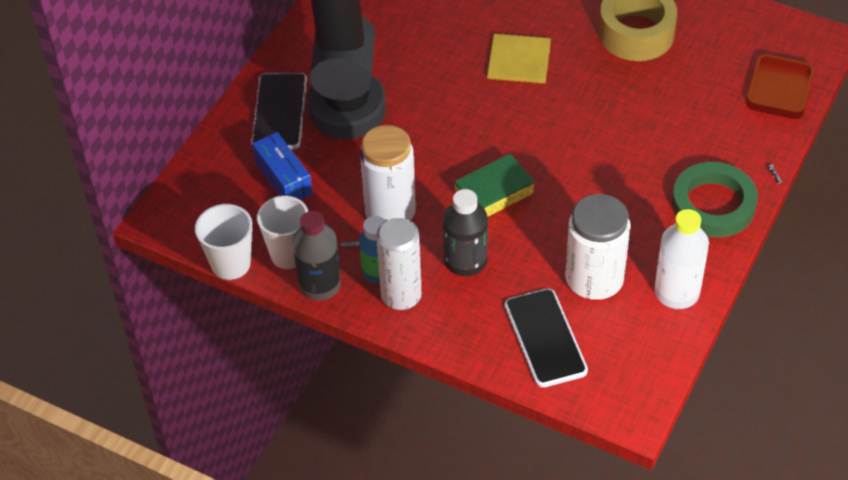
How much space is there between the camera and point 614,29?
2421mm

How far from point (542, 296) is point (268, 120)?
0.49 meters

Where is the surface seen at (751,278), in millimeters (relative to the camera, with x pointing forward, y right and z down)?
(3331, 654, 77)

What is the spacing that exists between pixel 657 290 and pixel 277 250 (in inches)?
19.66

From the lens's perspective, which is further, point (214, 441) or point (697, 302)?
point (214, 441)

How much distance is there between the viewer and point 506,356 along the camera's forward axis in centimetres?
213.3

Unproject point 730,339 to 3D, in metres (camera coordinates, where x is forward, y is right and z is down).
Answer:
(3.242, 0.595, 0.193)

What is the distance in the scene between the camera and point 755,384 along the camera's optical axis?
3177 mm

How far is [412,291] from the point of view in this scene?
2154mm

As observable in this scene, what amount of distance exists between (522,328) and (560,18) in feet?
1.89

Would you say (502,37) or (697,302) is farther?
(502,37)

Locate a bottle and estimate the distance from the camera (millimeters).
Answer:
(681, 261), 2093 millimeters

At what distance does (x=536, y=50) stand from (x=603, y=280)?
457 mm

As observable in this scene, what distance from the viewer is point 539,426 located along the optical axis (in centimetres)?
313.2

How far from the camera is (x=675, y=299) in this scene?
2157 mm

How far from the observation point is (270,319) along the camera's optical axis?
290.9 cm

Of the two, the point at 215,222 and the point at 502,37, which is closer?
the point at 215,222

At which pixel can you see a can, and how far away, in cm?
(399, 263), 209.8 cm

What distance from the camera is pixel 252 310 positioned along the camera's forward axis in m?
2.82
